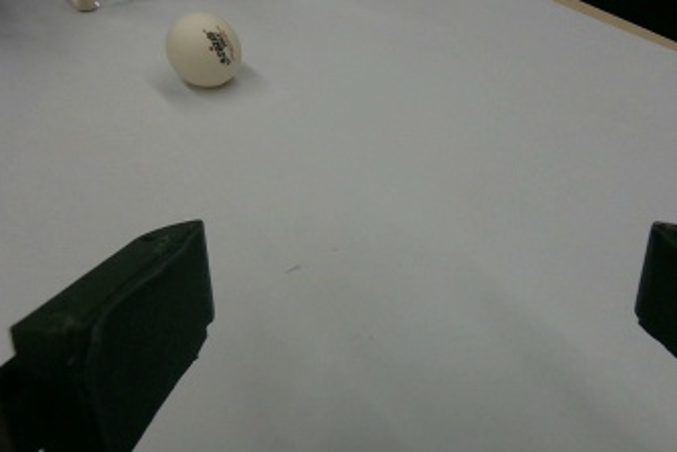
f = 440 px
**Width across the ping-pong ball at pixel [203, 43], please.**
3.8 cm.

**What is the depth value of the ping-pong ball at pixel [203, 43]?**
23.0 cm.

